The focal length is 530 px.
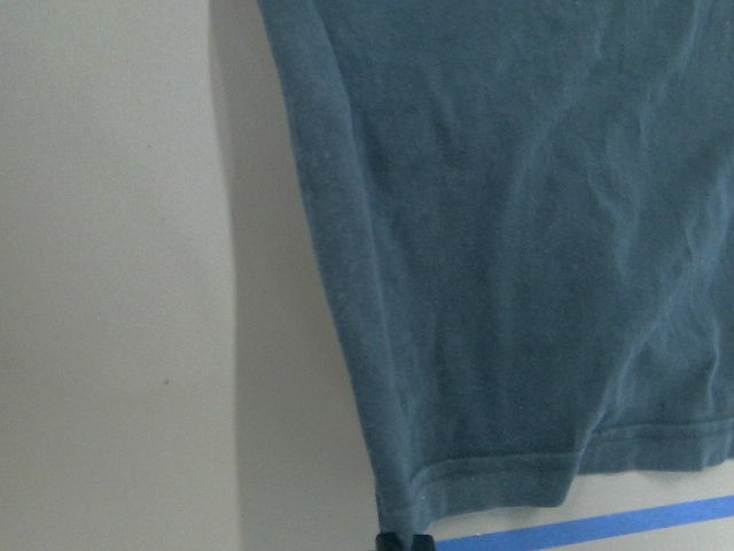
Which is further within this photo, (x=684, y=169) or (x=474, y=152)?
(x=684, y=169)

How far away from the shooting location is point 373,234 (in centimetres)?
21.5

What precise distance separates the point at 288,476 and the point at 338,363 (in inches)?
1.81

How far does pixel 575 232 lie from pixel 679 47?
4.50 inches

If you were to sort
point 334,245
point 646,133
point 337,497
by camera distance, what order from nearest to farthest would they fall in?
point 334,245 → point 337,497 → point 646,133

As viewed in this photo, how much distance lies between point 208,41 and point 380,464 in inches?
6.51

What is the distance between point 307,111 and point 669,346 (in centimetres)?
19.1

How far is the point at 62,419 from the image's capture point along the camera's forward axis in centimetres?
18.1

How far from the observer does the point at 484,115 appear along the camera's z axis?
0.758 ft

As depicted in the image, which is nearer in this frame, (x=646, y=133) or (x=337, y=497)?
(x=337, y=497)

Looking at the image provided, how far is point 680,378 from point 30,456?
26.7cm

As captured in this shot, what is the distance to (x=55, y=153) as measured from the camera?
0.610 ft

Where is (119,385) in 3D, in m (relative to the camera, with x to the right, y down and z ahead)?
(-0.087, 0.037, 0.187)

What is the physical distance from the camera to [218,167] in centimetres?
20.0

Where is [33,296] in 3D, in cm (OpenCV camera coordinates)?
(-11.4, 0.6, 18.1)

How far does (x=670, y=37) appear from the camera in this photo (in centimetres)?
26.0

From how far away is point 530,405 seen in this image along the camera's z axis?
226 mm

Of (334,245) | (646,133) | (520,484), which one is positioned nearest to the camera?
(334,245)

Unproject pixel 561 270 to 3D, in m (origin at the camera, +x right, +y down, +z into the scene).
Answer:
(0.085, -0.004, 0.233)

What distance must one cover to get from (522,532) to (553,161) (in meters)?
0.161

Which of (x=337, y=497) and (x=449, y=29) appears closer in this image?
(x=337, y=497)

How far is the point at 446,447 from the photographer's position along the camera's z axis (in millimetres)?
217

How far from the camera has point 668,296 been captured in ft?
0.794
